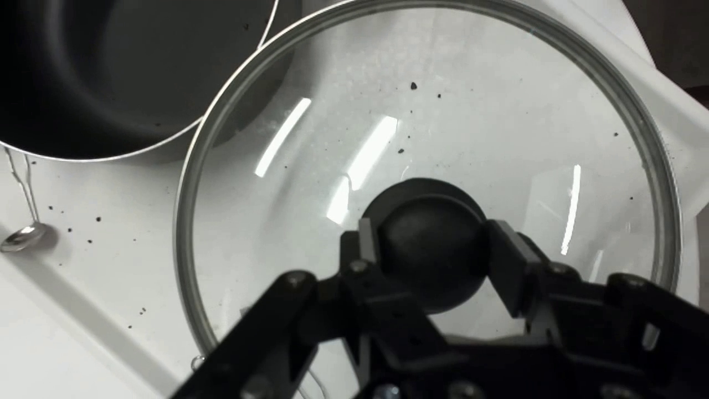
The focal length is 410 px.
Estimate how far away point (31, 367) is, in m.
0.371
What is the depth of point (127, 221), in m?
0.360
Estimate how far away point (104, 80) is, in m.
0.353
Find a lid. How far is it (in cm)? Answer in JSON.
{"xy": [454, 92], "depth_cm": 33.5}
